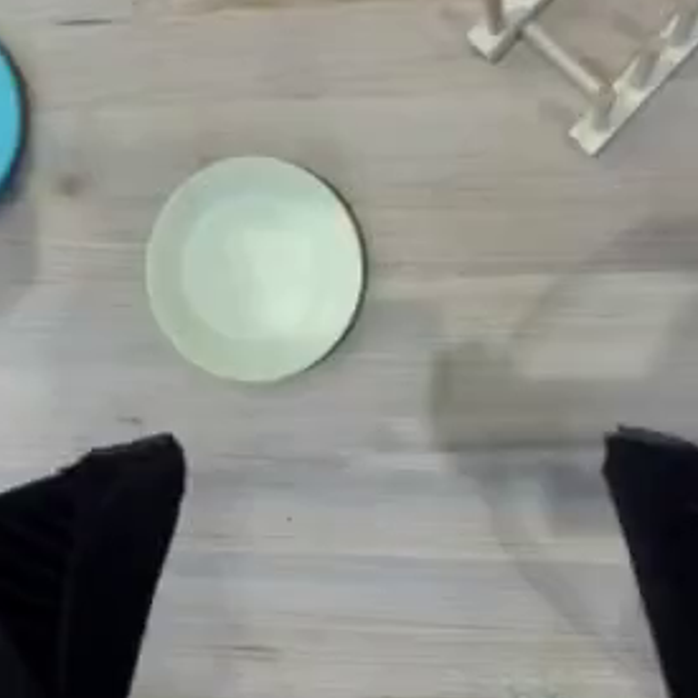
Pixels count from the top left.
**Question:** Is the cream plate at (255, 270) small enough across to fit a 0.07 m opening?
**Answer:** Nope

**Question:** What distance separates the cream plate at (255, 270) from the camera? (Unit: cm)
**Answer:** Roughly 48 cm

